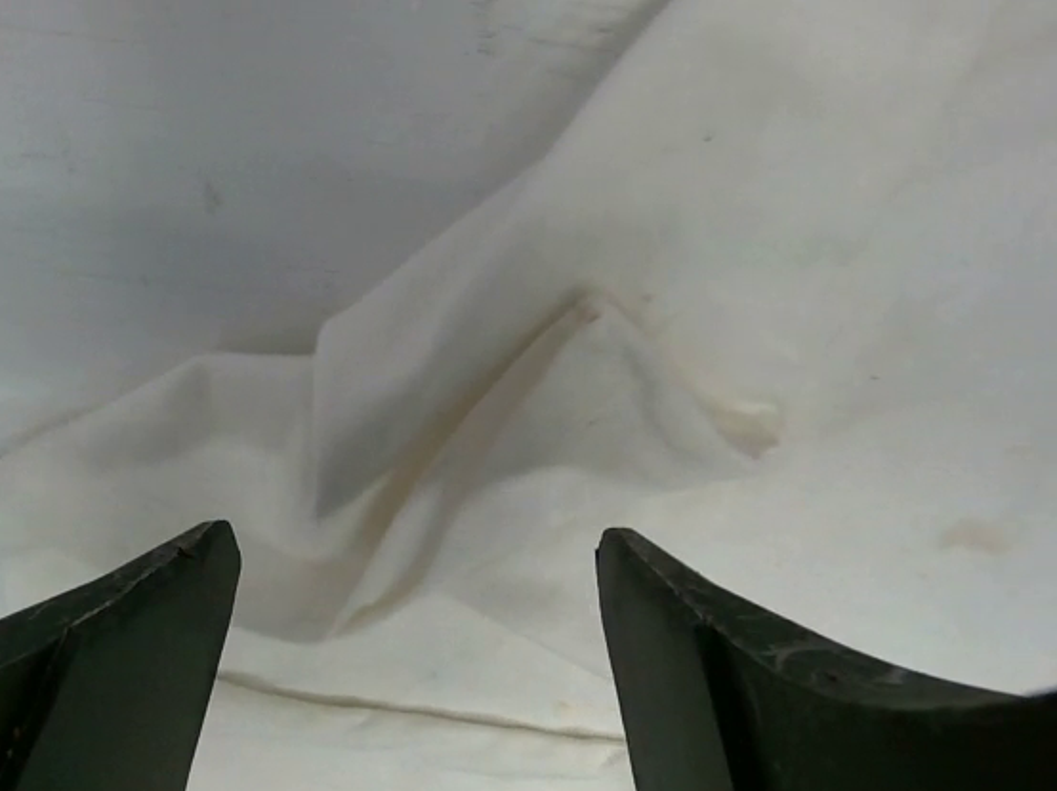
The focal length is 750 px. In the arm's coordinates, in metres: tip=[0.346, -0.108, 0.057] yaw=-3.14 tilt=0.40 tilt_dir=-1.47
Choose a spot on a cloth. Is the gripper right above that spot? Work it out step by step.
Cloth: at (748, 332)
Going straight down, the gripper lands at: (426, 450)
Gap right in the picture ≈ 0.072 m
Gap up in the picture ≈ 0.032 m
Picture right, in the arm's axes = (cos(yaw), sin(yaw)) = (cos(-3.14), sin(-3.14)) = (-1.000, -0.002)
Picture up, in the arm's axes = (-sin(yaw), cos(yaw)) = (0.002, -1.000)
Move = gap right × picture right + gap up × picture up = 0.072 × (-1.000, -0.002) + 0.032 × (0.002, -1.000) = (-0.072, -0.032) m
Goal = tip + move = (0.346, -0.108) + (-0.072, -0.032) = (0.274, -0.140) m
Distance to move = √((-0.072)² + (-0.032)²) = 0.079 m
Lined up (within 0.02 m)? 0.079 ≥ 0.02, so no
